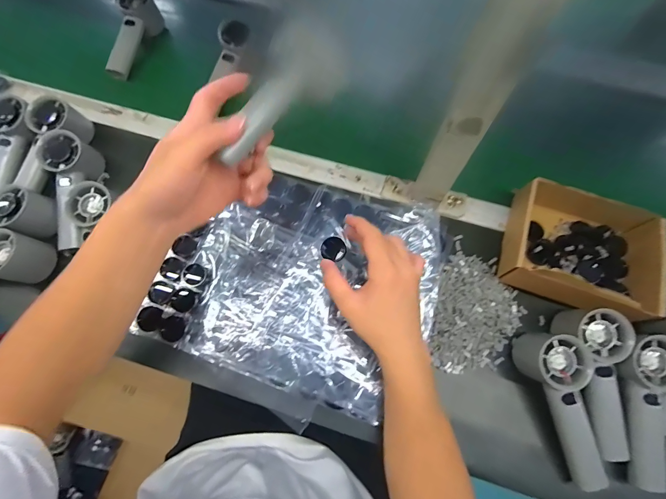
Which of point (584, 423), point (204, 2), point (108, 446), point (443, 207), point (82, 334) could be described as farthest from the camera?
point (108, 446)

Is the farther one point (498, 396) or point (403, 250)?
point (498, 396)

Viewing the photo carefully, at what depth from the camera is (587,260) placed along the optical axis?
1.418ft

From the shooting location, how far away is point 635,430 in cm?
35.3

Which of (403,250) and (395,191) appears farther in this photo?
(395,191)

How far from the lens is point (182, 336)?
394 mm

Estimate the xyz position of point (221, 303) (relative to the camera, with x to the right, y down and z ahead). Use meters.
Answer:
(-0.137, 0.067, 0.404)

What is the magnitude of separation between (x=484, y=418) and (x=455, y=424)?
34mm

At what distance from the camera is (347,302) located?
33.2 cm

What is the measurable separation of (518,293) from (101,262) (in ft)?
1.53

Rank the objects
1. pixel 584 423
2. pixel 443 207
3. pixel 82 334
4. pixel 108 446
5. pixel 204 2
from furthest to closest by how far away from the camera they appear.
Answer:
pixel 108 446 → pixel 204 2 → pixel 443 207 → pixel 584 423 → pixel 82 334

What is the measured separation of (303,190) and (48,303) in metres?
0.30

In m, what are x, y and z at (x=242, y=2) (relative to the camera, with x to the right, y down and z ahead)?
(-0.183, -0.500, 0.661)

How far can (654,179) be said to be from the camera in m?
0.70

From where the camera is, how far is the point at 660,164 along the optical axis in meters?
0.69

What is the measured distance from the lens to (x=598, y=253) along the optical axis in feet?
1.43

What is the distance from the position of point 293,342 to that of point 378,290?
0.14 m

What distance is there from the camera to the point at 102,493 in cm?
74.5

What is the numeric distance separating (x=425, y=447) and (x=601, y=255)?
0.34 m

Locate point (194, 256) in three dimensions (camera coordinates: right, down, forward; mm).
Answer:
(-179, 9, 422)

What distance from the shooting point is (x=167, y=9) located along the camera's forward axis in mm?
604

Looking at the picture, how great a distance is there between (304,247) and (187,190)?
0.19 metres

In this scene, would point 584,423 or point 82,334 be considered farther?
point 584,423
